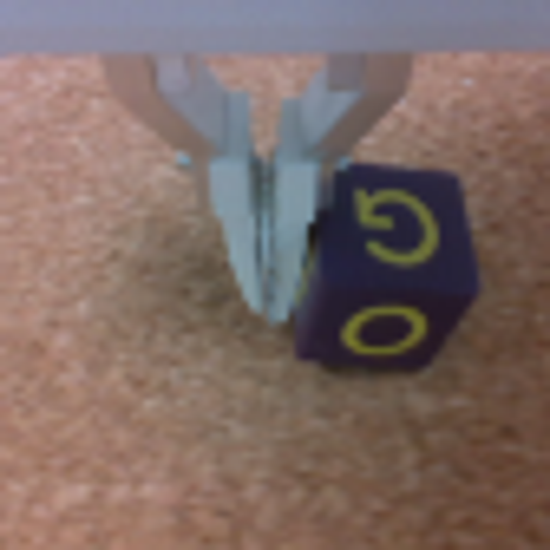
(1) Say how much deeper the spot at (121, 219) sits than the spot at (108, 527). In metres, please.
Solution: 0.054 m.
(2) What is the depth value of the spot at (513, 160) (metres)?
Solution: 0.202 m.
(3) How far is the spot at (291, 81) to the spot at (121, 219) (metres)?
Solution: 0.074 m.
(4) Less than 0.1 m from the camera: is that where the spot at (81, 186) is? Reply YES or NO.
Solution: NO.
(5) Work out how far the spot at (297, 219) is from the spot at (513, 160). In metres, please.
Solution: 0.086 m.
(6) the spot at (291, 81) or the spot at (147, 108) nearer to camera
Solution: The spot at (147, 108).
(7) What depth does the camera see the spot at (297, 219) at (metres)?
Solution: 0.149 m.
